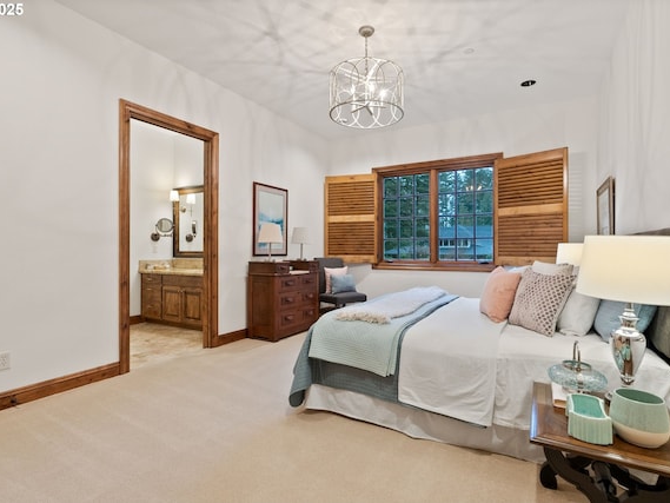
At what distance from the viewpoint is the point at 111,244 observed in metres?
3.05

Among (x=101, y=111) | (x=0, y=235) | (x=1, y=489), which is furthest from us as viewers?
(x=101, y=111)

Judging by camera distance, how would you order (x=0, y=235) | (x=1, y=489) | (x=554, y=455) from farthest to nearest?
(x=0, y=235), (x=1, y=489), (x=554, y=455)

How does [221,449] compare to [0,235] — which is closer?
[221,449]

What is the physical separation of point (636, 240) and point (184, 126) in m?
3.76

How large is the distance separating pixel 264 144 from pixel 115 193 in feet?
6.65

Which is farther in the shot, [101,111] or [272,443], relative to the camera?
[101,111]

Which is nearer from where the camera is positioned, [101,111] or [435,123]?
[101,111]

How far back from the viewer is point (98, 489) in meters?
1.62

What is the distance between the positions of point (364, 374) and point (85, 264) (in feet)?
7.83

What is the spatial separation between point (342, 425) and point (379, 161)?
165 inches

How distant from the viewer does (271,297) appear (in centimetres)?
413

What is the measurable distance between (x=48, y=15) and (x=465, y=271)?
4.88 meters

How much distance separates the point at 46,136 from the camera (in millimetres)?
2658

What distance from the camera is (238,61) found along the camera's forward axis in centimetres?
347

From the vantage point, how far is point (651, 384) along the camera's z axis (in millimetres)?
1513

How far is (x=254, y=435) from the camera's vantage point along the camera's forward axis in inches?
81.6

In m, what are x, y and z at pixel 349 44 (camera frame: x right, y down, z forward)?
(0.13, -1.82, 3.08)

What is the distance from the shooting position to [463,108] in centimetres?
449

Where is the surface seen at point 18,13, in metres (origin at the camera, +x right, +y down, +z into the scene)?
(-2.20, -1.66, 2.51)

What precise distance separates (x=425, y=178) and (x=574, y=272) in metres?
3.18

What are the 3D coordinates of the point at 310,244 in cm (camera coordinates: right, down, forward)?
(-38, -11, 548)

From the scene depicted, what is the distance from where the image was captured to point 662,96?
184 cm
